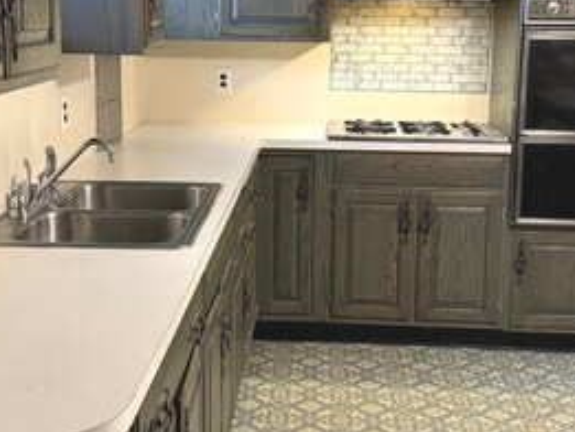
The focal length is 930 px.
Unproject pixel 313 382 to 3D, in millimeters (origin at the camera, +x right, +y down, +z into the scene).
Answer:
(103, 661, 3766)

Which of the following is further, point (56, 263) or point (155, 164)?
point (155, 164)

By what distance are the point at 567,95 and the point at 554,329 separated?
102 cm

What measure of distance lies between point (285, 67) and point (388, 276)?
1.14 m

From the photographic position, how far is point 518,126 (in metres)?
3.94

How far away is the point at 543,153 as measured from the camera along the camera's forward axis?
395 centimetres

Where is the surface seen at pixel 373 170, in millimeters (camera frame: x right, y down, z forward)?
(369, -198, 4007)

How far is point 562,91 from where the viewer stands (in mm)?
3891

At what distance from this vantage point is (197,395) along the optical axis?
2.13 meters

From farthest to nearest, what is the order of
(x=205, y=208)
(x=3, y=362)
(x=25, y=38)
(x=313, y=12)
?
1. (x=313, y=12)
2. (x=205, y=208)
3. (x=25, y=38)
4. (x=3, y=362)

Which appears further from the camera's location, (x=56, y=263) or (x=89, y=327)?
(x=56, y=263)

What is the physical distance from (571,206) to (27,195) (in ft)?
7.90

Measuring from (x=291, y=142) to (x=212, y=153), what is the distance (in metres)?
0.55

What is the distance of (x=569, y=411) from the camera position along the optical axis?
356 centimetres

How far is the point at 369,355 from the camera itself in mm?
4088

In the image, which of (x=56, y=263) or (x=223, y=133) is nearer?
(x=56, y=263)

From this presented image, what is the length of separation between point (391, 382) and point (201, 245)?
1789 mm

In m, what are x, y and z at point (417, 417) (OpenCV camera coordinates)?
(0.47, 0.73, 3.45)

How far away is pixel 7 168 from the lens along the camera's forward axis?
256cm

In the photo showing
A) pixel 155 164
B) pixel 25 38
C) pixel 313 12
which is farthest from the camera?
pixel 313 12

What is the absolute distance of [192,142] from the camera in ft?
12.6

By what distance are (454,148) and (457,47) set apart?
70cm

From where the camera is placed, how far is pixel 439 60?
14.5ft
